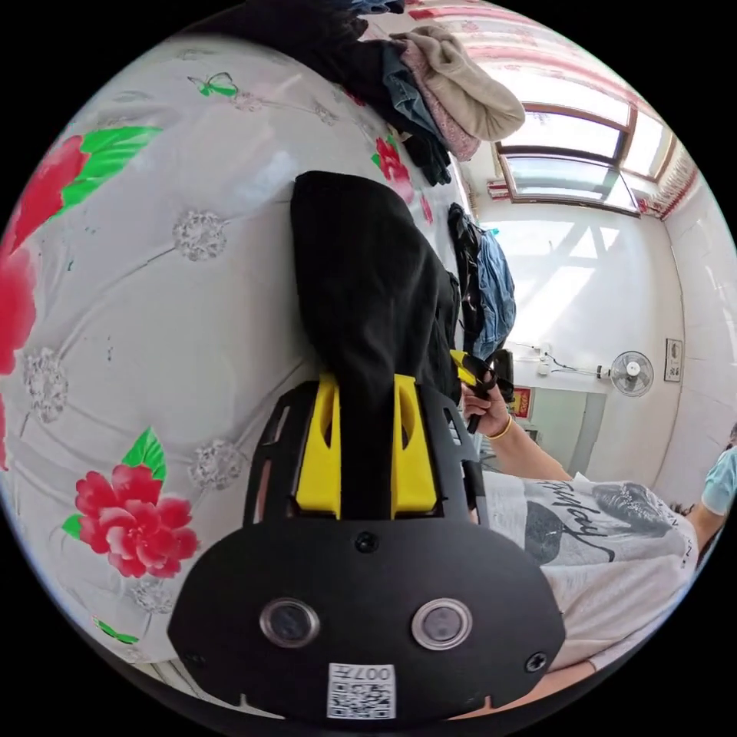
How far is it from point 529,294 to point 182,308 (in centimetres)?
222.8

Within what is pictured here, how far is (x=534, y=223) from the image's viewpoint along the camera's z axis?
4.483 feet

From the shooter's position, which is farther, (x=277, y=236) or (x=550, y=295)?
(x=550, y=295)

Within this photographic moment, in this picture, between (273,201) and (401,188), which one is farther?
(401,188)

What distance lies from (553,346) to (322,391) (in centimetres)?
220.5

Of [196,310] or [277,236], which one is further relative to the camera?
[277,236]

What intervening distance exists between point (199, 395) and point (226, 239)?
84 mm

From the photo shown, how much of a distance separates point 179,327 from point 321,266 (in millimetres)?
87

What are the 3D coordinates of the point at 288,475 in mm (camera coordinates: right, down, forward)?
(-28, 35, 66)

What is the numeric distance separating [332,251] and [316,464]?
0.118 metres

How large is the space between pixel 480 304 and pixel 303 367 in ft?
2.547

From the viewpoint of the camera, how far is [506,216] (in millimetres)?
1507

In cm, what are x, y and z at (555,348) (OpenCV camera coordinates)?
(166.2, -22.7, 151.6)

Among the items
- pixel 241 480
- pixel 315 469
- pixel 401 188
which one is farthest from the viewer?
pixel 401 188

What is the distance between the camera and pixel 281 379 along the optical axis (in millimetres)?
128

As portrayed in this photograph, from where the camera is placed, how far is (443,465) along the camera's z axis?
7.2cm

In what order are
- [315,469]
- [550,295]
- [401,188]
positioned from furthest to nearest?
[550,295] > [401,188] > [315,469]

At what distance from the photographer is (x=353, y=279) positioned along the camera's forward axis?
118 mm

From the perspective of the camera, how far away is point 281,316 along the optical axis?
0.126 metres

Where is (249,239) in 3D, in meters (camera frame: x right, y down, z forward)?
(-0.071, -0.078, 0.099)

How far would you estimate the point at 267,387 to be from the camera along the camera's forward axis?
120mm

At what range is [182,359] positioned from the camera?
0.256ft

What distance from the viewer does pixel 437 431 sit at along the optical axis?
0.086m
